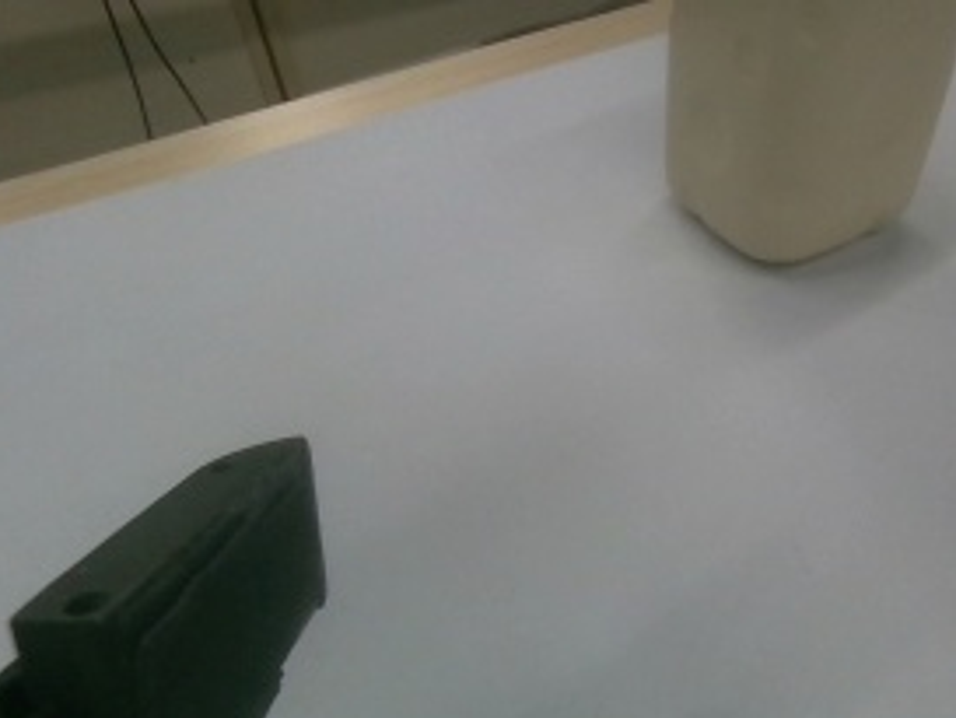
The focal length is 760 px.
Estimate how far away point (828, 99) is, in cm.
23.6
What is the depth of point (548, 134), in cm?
37.3
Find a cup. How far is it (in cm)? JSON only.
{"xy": [810, 113], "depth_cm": 24.0}
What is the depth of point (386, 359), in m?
0.266
